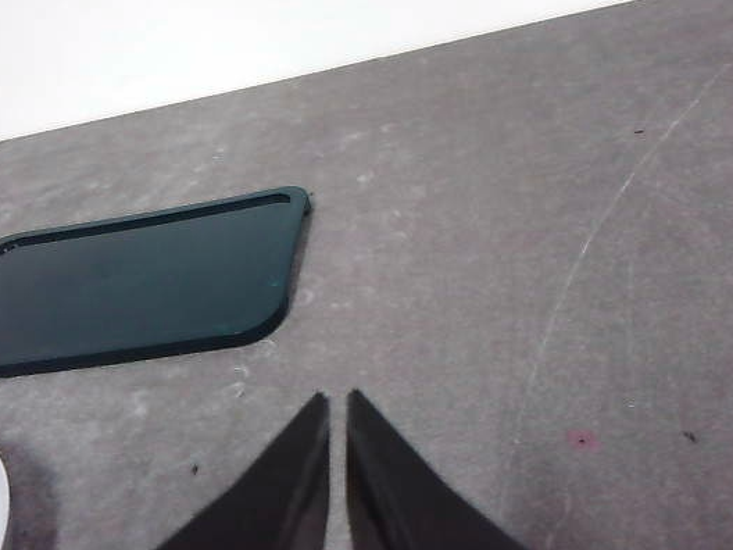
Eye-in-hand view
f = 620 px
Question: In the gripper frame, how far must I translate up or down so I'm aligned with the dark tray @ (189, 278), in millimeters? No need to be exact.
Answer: down 79

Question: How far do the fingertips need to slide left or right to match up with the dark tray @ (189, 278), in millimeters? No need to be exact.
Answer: left 91

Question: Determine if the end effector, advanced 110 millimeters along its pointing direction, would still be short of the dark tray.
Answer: yes

